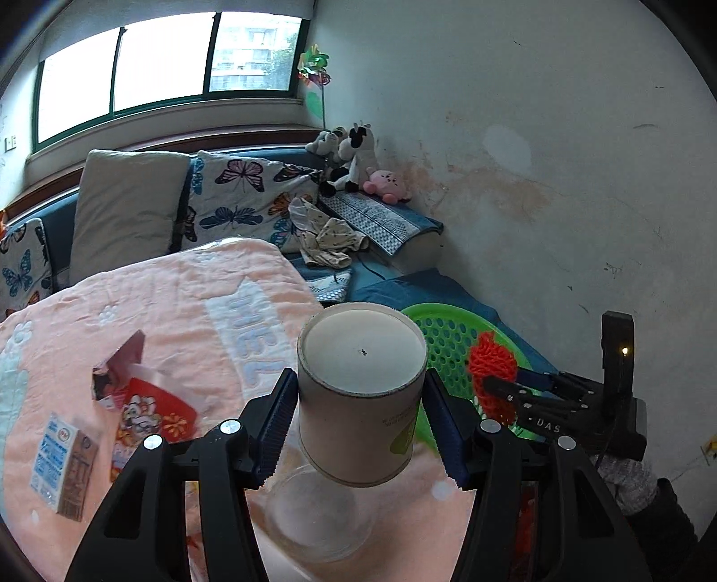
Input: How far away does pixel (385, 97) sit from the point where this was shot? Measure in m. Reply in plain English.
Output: 1.057 m from the camera.
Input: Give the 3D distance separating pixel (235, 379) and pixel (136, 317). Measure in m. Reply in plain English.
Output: Around 0.205 m.
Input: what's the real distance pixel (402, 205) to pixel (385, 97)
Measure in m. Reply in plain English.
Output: approx 0.581 m
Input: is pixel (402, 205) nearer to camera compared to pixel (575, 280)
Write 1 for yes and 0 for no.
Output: 0
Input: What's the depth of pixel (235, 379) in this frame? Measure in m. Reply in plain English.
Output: About 0.291 m.
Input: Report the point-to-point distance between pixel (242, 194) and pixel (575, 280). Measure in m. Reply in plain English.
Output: Somewhere around 1.276 m.
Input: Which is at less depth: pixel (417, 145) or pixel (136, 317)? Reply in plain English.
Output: Pixel (136, 317).
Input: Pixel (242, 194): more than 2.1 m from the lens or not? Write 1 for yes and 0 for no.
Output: 0
